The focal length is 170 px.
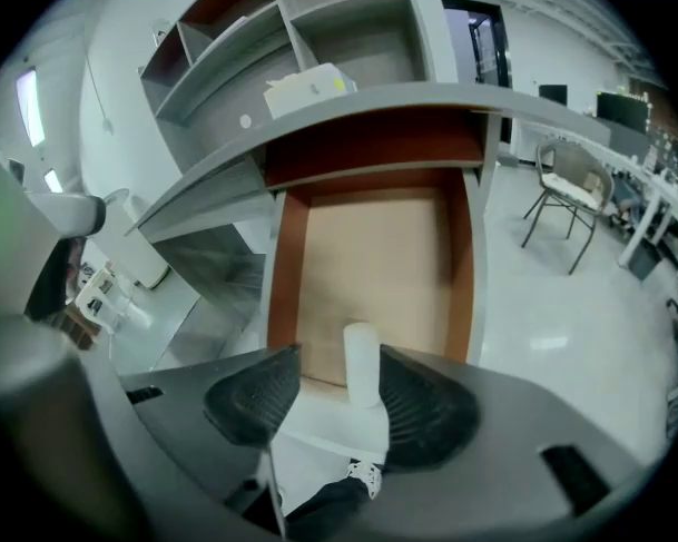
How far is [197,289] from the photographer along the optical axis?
0.591 meters

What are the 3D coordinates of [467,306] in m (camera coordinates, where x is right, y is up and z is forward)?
(0.098, -0.028, 0.111)

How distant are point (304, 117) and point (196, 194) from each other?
0.215m

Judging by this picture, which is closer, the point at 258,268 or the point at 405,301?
the point at 405,301

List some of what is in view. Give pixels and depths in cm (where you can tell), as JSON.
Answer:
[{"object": "chair", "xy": [568, 196]}, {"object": "desk drawer", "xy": [367, 263], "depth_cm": 18.0}, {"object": "small white cylinder", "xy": [361, 363], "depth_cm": 14.2}]

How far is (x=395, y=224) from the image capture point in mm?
175

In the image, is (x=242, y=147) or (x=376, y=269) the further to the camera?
(x=376, y=269)

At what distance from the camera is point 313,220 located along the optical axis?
209 millimetres

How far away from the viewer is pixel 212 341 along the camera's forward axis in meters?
0.748

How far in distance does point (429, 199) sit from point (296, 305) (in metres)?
0.195

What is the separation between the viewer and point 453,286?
14.3 centimetres

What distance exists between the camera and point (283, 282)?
0.170 meters

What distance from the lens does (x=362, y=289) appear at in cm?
17.8

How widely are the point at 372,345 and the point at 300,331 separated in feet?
0.308

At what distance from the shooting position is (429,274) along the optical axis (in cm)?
15.8

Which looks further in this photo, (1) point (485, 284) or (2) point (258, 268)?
(2) point (258, 268)

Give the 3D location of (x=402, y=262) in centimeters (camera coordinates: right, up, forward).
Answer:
(6.6, 0.9, 16.8)

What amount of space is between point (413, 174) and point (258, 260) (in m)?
0.680
